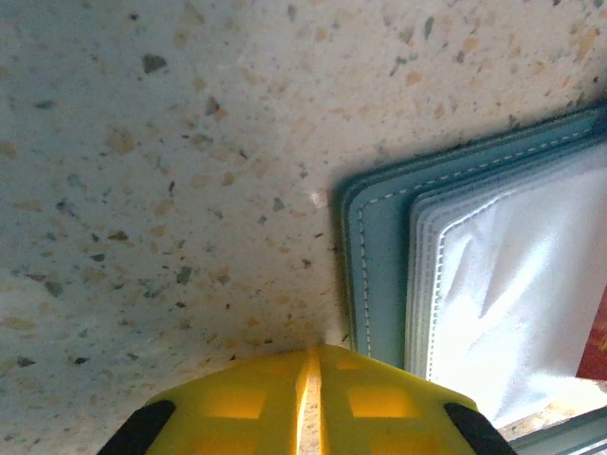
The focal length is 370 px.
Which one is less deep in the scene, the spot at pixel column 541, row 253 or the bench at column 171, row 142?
bench at column 171, row 142
